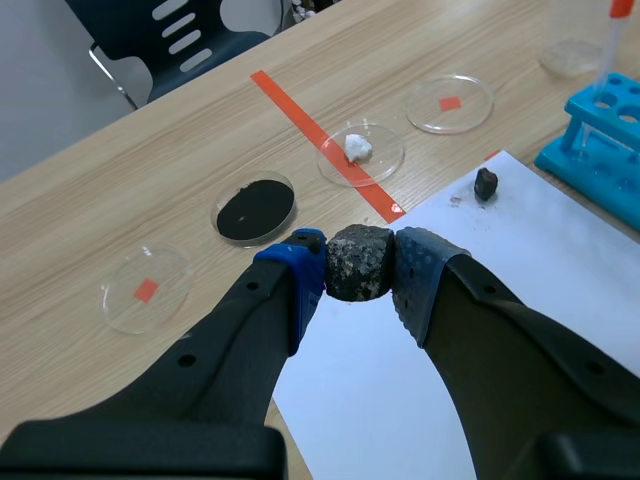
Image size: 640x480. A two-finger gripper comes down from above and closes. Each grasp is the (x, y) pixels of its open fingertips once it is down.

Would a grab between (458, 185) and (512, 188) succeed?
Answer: Yes

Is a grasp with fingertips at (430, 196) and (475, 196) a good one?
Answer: No

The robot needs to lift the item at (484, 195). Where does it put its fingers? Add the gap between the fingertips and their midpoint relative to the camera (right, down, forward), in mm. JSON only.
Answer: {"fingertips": [[461, 187], [508, 191]], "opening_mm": 39, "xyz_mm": [145, -52, 352]}

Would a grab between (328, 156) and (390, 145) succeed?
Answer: Yes

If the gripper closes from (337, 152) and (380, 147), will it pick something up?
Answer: Yes

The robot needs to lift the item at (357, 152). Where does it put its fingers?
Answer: [[336, 155], [381, 146]]

